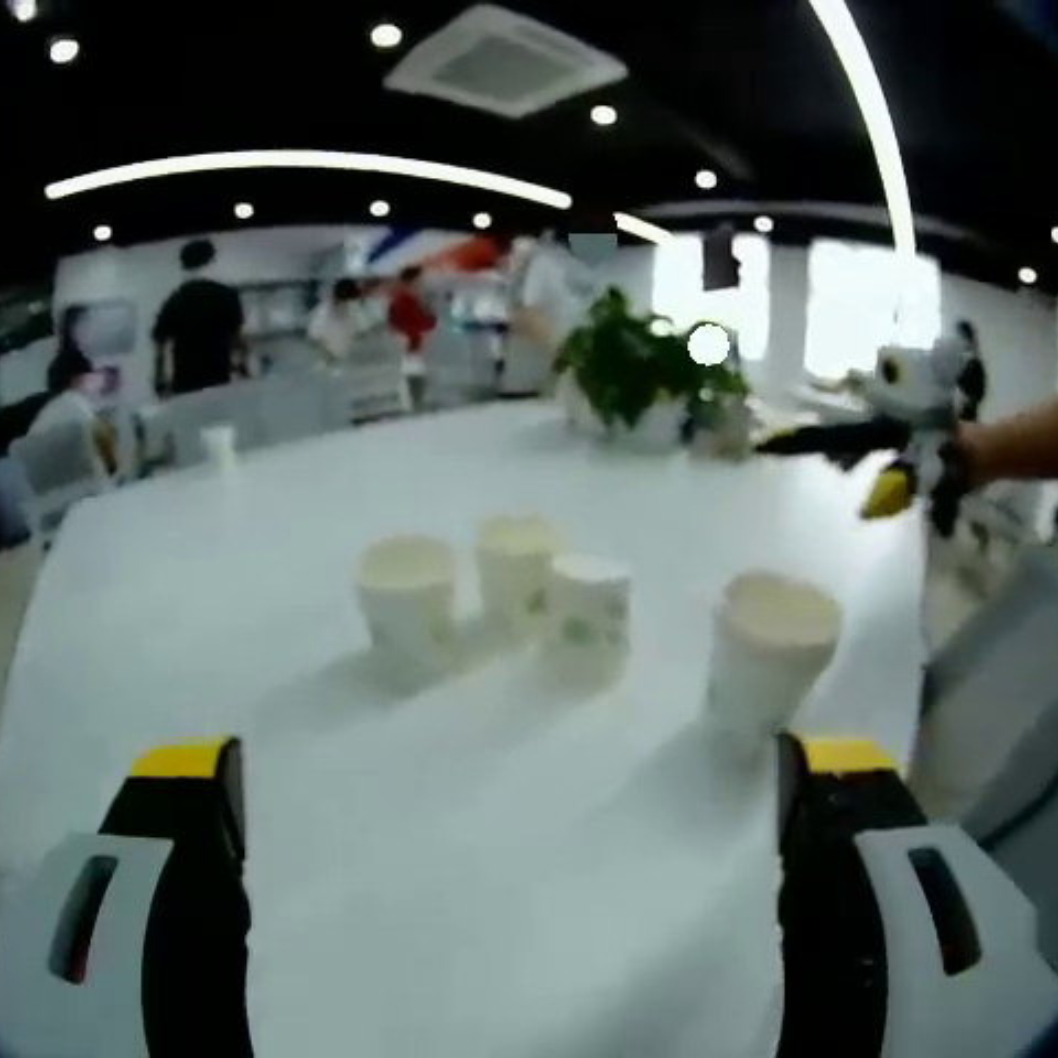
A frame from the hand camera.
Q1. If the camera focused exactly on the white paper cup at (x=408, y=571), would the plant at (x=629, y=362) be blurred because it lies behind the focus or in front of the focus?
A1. behind the focus

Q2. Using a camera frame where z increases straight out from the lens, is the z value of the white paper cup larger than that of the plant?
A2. no

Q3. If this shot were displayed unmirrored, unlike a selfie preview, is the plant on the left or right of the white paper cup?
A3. right

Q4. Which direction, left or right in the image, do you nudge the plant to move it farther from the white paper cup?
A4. right

